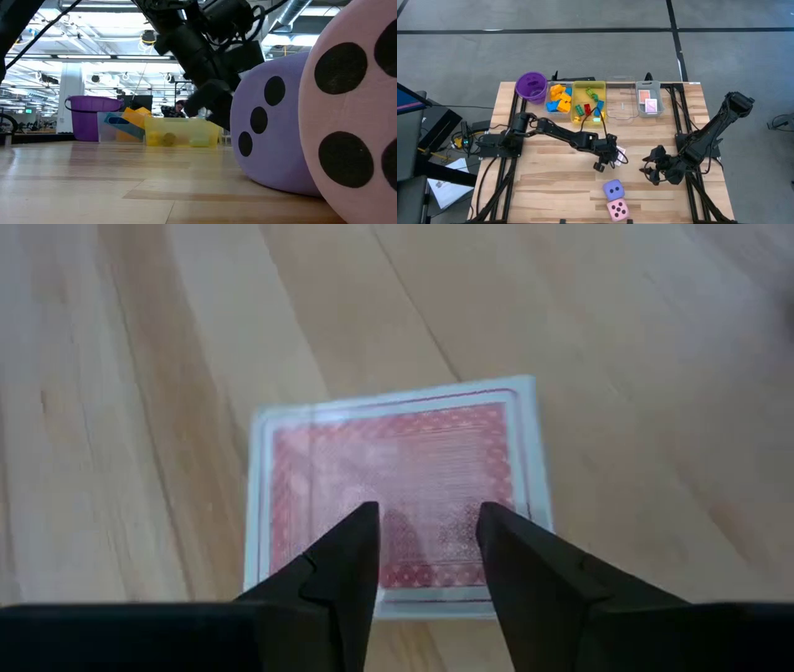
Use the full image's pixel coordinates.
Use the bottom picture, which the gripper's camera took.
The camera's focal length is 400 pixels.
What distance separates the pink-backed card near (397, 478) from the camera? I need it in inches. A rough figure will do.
5
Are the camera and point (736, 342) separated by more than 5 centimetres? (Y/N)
Y
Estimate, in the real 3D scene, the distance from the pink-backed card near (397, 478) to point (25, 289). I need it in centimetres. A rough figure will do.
21
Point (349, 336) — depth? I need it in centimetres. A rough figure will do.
15
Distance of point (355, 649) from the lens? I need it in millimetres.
74
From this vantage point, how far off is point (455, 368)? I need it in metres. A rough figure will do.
0.13
